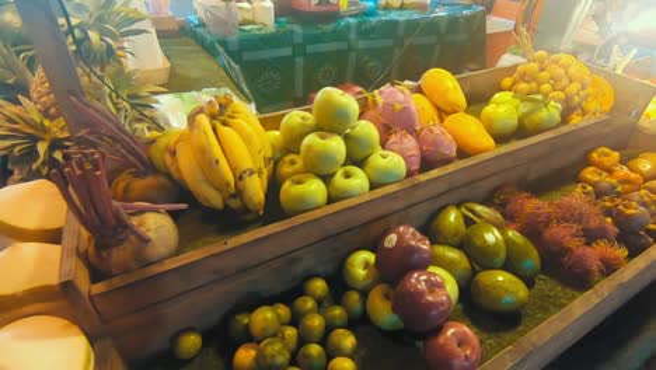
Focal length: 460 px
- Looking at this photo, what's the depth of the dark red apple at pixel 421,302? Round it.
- 0.60 m, roughly.
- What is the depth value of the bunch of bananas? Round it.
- Estimated at 0.62 m.
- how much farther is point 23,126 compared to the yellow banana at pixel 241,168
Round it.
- Approximately 0.20 m.
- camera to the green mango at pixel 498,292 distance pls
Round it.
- I'd say 0.67 m.
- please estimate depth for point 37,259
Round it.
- The depth is 0.59 m.
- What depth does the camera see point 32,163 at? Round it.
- About 0.86 m from the camera.
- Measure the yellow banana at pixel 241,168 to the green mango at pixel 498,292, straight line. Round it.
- Estimated: 0.41 m.
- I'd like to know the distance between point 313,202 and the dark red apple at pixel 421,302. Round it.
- That's roughly 0.20 m.
